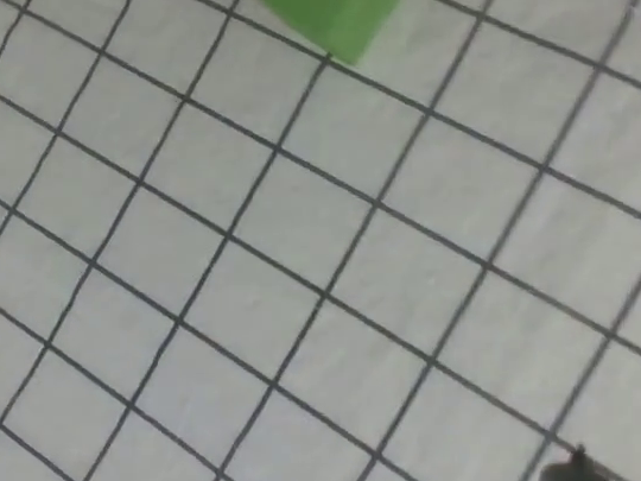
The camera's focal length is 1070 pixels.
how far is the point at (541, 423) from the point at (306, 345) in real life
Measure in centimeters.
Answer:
Roughly 9 centimeters in a straight line.
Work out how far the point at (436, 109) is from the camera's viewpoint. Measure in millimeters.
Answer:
About 413 millimeters from the camera.
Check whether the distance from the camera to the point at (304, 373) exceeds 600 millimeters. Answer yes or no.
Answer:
No.
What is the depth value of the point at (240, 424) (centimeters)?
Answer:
Looks like 41 centimeters.
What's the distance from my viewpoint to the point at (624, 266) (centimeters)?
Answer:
38 centimeters, roughly.
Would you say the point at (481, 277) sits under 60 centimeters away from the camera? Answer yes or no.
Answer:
Yes.
